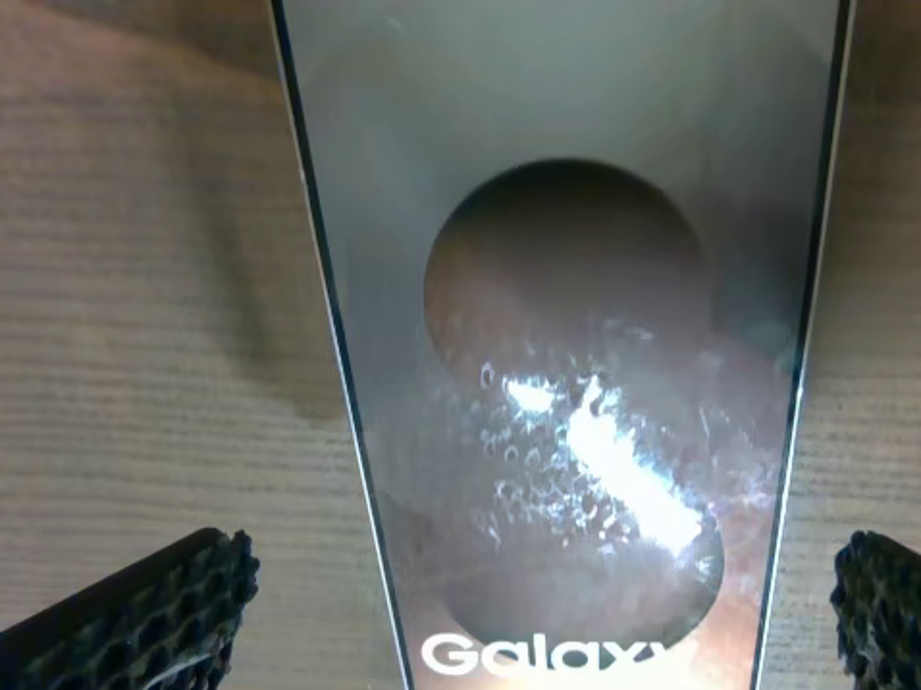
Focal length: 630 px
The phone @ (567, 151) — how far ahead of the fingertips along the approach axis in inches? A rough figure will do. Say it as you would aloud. One inch
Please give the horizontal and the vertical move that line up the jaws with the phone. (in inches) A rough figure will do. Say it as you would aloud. Right: zero inches, up: two inches
